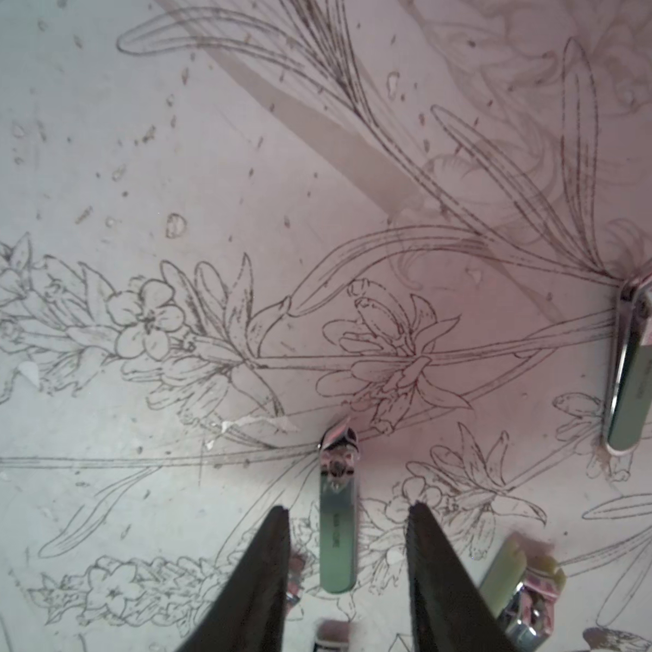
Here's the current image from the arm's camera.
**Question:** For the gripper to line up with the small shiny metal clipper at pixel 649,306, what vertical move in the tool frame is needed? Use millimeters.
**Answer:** Offset is 43 mm up.

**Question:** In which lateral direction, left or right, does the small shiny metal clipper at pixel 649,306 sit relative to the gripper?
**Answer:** Right, I think.

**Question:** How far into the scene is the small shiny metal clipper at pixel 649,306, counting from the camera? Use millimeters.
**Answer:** I'd estimate 106 mm.

